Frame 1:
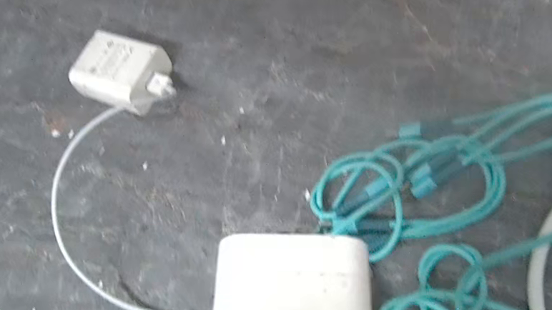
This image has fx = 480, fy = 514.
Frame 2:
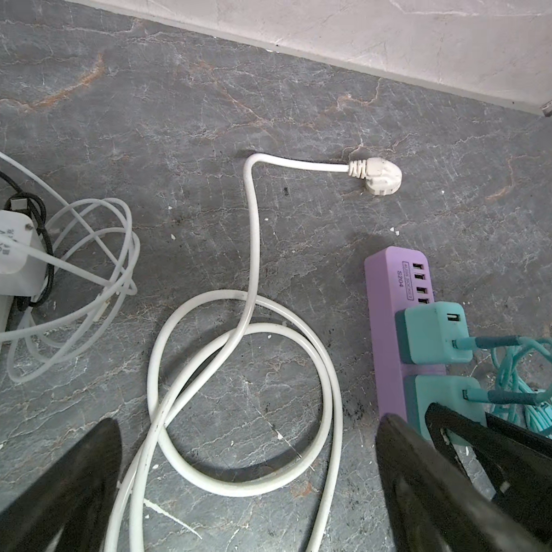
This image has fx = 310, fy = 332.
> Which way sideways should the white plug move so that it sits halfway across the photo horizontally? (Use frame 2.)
left
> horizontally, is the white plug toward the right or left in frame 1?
left
